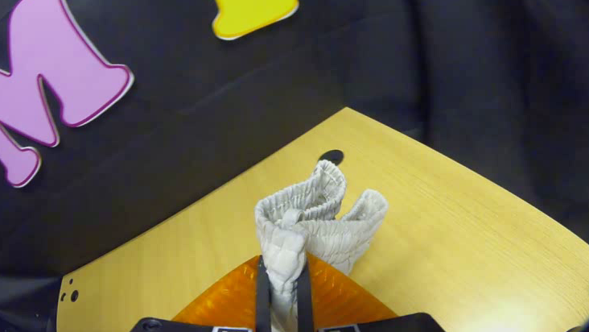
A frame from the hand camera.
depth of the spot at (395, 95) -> About 65.3 centimeters.
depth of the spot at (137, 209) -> About 52.2 centimeters.
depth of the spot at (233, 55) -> About 40.0 centimeters.
